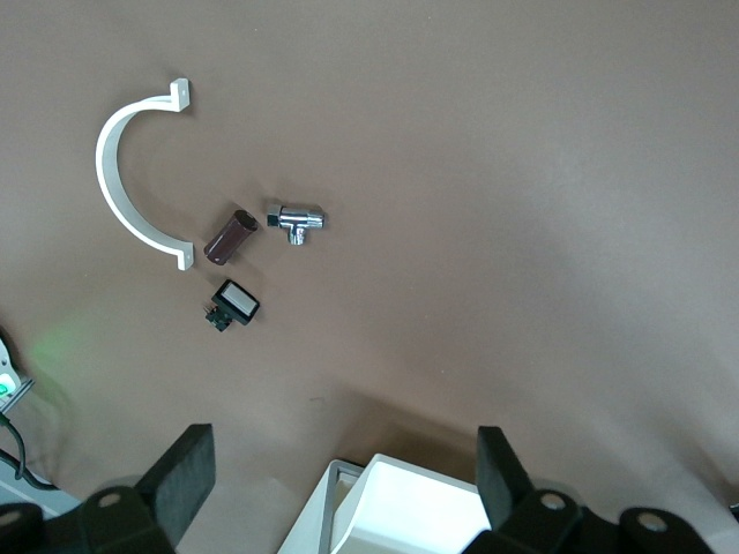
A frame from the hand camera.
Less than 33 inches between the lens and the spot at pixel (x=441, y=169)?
yep
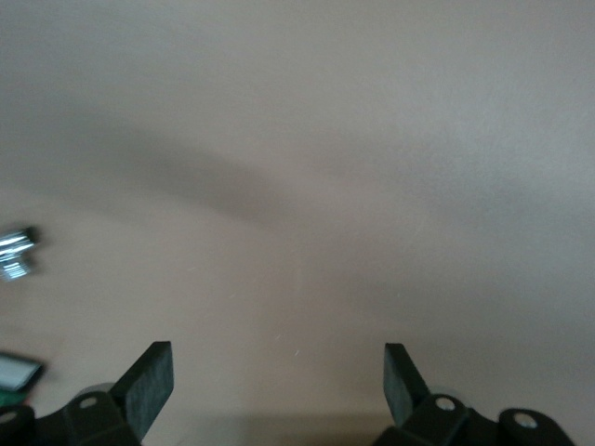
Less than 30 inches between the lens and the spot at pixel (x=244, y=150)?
yep
